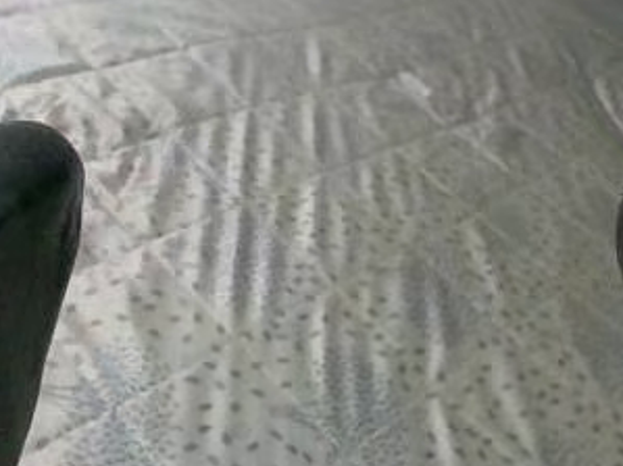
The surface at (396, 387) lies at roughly 23 inches from the camera.
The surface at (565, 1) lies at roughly 47 inches from the camera.
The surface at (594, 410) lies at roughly 25 inches from the camera.
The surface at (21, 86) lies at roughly 26 inches from the camera.
